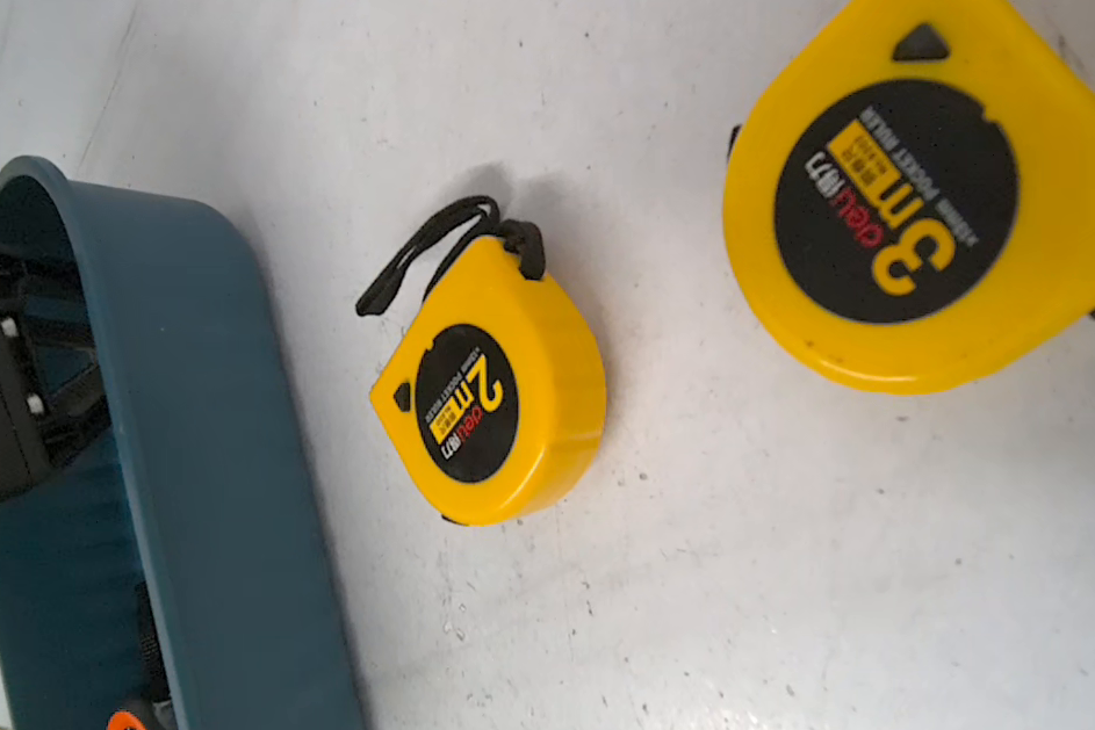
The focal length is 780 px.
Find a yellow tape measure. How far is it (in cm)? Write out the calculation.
Position in the image: (942, 206)
Endpoints: (793, 64), (1047, 337)
Size in the image = √((1047 − 793)² + (337 − 64)²) = 373 px
Physical size ≈ 5.5 cm
Depth = focal length × physical size ÷ size in the image = 780 × 5.5 ÷ 373 = 11.5 cm
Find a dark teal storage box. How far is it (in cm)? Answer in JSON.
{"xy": [182, 505], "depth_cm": 22.8}
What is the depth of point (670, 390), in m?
0.178
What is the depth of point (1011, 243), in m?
0.112
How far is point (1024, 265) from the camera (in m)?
0.112
